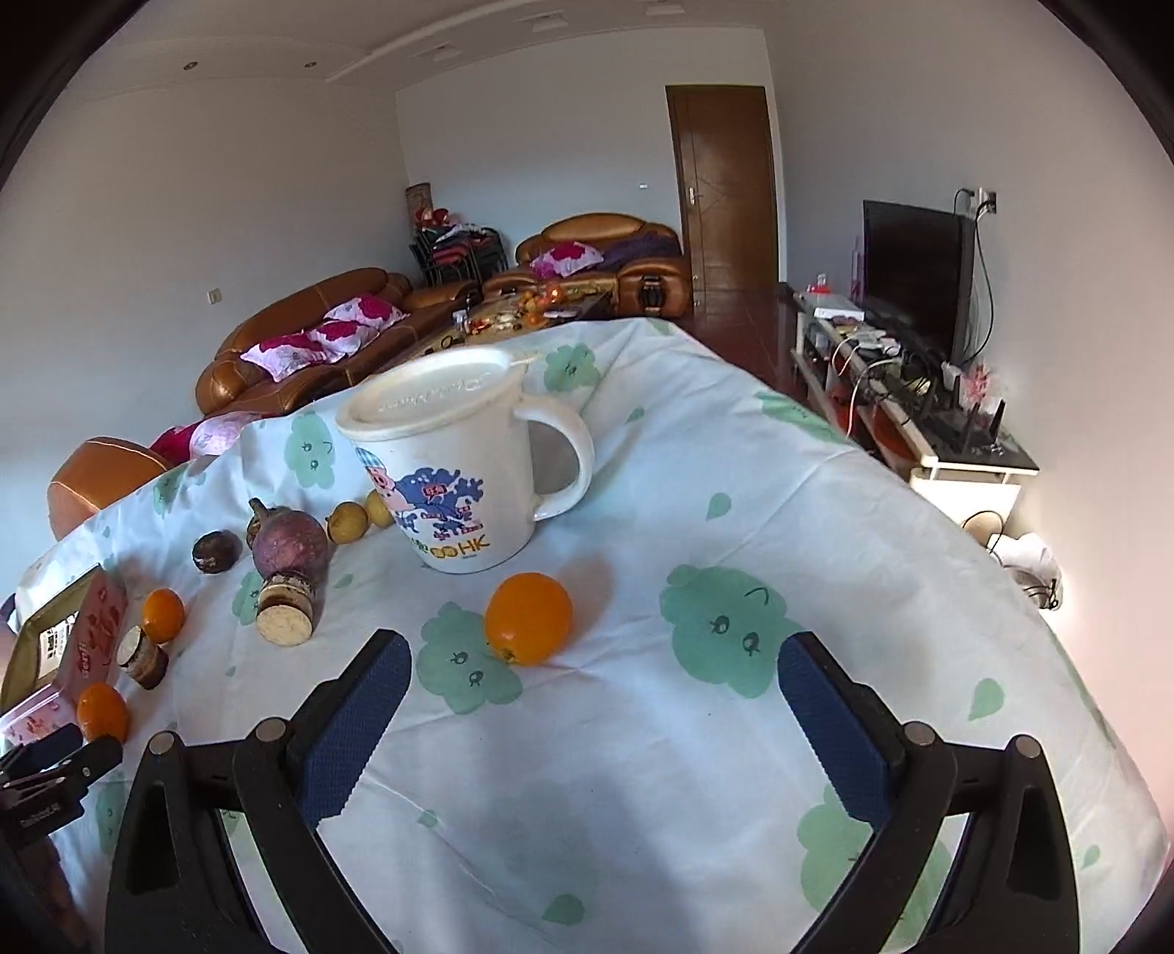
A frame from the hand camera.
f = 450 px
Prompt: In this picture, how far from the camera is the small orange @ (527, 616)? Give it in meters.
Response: 0.171 m

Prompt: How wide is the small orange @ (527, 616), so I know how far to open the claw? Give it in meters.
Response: 0.036 m

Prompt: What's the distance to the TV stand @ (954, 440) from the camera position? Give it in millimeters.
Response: 773 mm

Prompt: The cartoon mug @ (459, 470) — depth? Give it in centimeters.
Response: 19.3 cm

